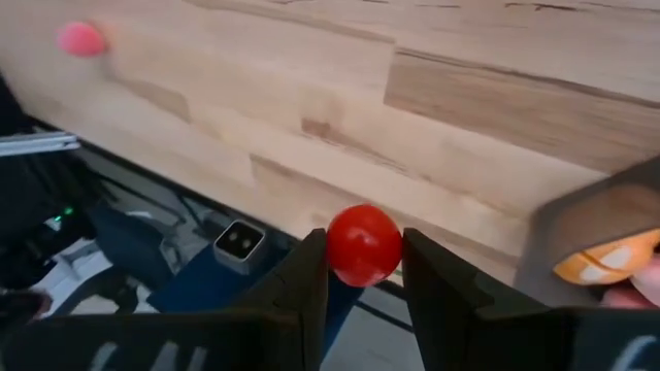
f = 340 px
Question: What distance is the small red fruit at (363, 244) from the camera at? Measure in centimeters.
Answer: around 10.0 centimeters

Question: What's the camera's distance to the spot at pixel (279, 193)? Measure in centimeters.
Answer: around 33.1 centimeters

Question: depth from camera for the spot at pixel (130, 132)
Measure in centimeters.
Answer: around 38.8 centimeters

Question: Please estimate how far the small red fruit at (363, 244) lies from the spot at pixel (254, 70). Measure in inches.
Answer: around 7.9 inches

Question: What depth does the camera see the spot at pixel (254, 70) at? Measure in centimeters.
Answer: around 25.5 centimeters

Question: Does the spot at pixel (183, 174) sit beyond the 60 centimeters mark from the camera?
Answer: no

